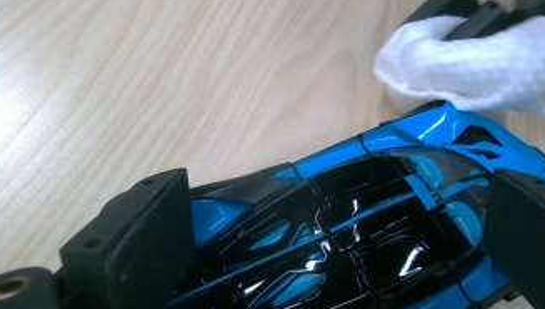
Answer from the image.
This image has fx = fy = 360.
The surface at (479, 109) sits five inches from the camera.
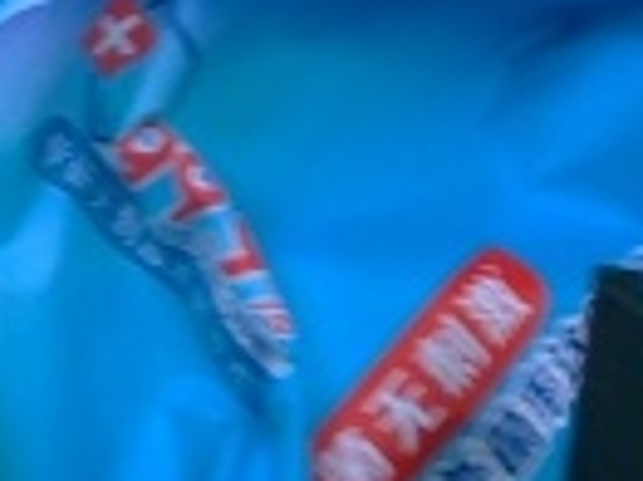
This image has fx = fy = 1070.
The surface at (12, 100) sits four inches from the camera.
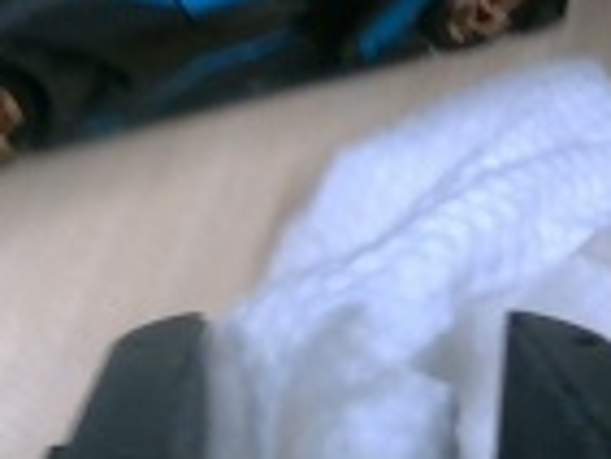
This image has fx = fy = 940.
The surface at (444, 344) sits four inches from the camera.
